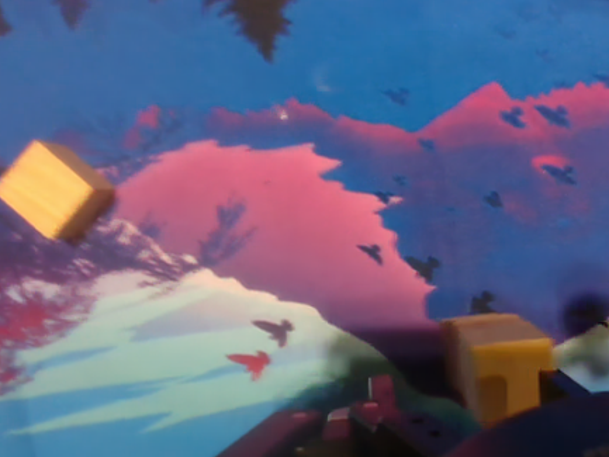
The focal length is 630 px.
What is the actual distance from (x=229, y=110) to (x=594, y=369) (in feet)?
0.71

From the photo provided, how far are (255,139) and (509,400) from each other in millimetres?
165

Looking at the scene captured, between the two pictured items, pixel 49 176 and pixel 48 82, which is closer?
pixel 49 176

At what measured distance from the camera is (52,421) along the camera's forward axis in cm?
31.6

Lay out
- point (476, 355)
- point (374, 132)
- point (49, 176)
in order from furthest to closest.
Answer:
point (374, 132) > point (49, 176) > point (476, 355)

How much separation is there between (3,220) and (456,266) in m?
0.21

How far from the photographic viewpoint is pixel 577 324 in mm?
302

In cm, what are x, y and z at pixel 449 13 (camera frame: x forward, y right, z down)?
(29.8, 6.8, -10.2)

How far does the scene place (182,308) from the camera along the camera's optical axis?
0.31 meters

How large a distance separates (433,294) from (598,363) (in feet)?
0.29

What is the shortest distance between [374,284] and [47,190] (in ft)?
0.49

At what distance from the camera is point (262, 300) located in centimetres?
30.9

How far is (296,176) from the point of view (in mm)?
305

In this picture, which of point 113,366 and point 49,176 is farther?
point 113,366

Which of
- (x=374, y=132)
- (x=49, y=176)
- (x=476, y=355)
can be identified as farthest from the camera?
(x=374, y=132)

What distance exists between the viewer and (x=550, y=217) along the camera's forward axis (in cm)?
30.0

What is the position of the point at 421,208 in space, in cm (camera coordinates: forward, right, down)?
(30.3, 5.6, -1.0)

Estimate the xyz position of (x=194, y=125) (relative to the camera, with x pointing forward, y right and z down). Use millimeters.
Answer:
(306, -51, -48)

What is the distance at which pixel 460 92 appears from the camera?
0.984 feet

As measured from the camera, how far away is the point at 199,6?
30.4cm

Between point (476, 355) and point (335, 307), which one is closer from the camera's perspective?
point (476, 355)

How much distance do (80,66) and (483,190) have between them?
19.7 cm

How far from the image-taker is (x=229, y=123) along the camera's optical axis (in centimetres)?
30.6
